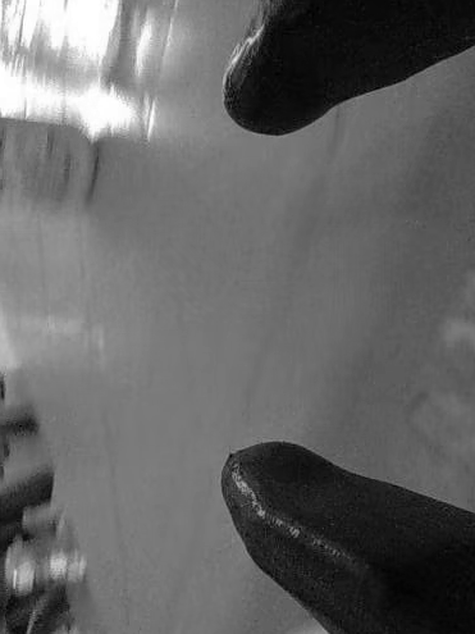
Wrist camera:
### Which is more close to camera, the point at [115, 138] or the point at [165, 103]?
The point at [165, 103].

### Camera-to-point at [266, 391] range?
179 mm.

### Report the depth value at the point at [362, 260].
146 mm.

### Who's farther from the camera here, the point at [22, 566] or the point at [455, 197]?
The point at [22, 566].

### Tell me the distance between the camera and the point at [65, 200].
341 mm.

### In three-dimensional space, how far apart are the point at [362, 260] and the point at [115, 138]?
215 mm.

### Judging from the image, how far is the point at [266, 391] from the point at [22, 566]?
1011 mm.

